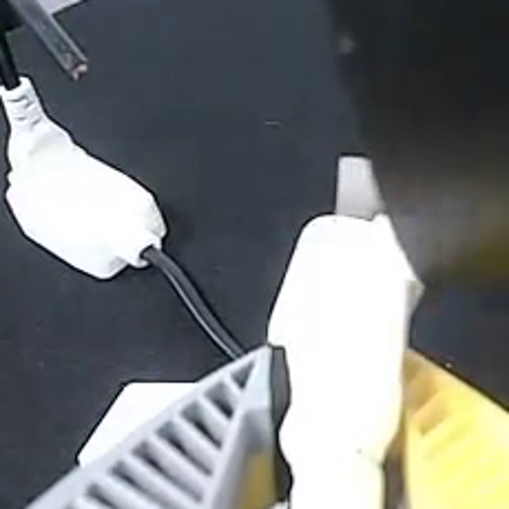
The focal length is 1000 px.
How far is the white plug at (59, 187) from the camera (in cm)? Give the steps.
Real span: about 6.1 cm
Opposite edges: (8, 139), (142, 265)
Apparent span = sqrt((142 - 8)^2 + (265 - 139)^2) = 184 px
Depth = focal length * real span / apparent span = 1000 * 6.1 / 184 = 33.2 cm
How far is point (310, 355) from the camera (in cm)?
11.6
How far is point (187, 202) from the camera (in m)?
0.339
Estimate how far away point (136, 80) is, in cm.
40.5
